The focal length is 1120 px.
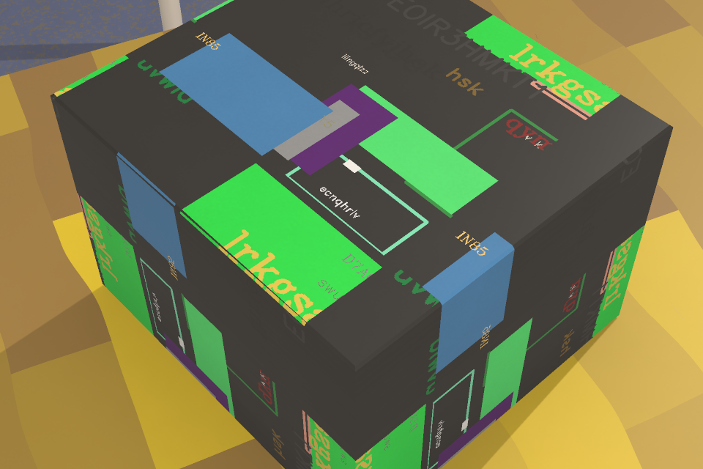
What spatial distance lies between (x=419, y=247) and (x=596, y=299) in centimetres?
8.9

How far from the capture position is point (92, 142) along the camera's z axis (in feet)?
1.001

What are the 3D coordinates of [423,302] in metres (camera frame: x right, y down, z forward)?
(0.017, 0.016, 0.262)

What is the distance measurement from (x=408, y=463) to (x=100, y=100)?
13.1 cm

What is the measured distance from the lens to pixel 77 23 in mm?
1634

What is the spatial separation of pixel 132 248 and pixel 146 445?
5.9 cm

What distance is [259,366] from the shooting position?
298 mm

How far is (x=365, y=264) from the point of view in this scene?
0.886 ft

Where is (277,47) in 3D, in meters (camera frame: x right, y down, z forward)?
(-0.021, -0.054, 0.323)

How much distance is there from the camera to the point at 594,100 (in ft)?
1.010

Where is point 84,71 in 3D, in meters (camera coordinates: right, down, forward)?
(-0.106, -0.065, 0.447)

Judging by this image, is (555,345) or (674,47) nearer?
(555,345)

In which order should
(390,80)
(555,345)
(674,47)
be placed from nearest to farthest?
(390,80) → (555,345) → (674,47)

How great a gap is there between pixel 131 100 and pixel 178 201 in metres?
0.042

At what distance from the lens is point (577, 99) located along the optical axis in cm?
30.8

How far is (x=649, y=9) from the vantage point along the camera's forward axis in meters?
0.471

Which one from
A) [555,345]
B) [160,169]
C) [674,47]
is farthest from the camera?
[674,47]

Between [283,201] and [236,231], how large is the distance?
0.015 meters

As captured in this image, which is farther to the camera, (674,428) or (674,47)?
(674,47)

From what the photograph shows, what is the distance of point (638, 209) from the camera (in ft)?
1.050

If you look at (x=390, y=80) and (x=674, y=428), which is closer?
(x=390, y=80)

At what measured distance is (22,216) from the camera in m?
0.396

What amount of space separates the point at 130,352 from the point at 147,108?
8.9 centimetres
